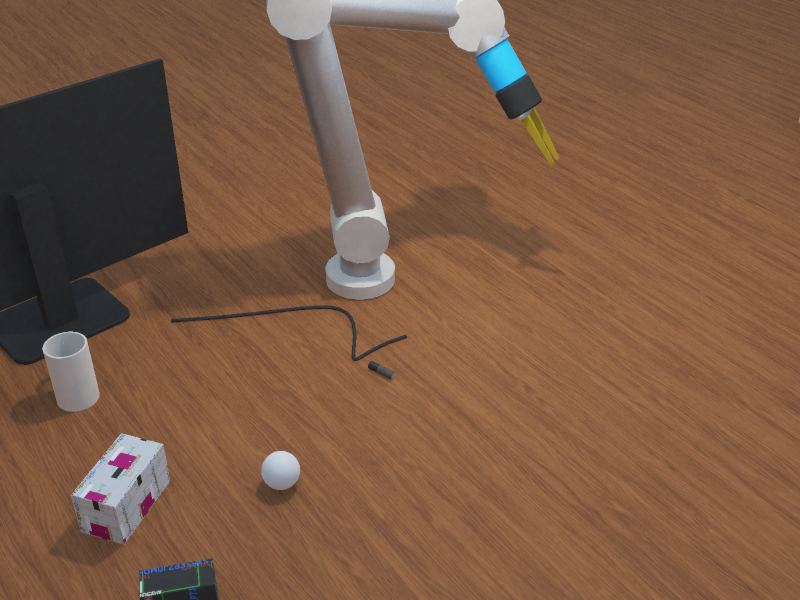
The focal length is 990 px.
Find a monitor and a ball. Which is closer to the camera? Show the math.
Monitor: at (82, 201), depth ≈ 172.8 cm
Ball: at (280, 470), depth ≈ 143.8 cm
Comparison: 143.8 < 172.8
Closer to the camera: ball
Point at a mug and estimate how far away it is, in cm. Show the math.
Pixel: (71, 371)
Endpoints: (62, 333), (81, 409)
Size in the image = √((81 - 62)² + (409 - 333)²) = 78 px
Real size ≈ 12.6 cm
Distance = focal length · real size / size in the image = 990 · 12.6 / 78 = 159.9 cm
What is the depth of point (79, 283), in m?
1.888
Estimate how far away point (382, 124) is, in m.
2.461
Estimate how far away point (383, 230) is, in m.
1.787
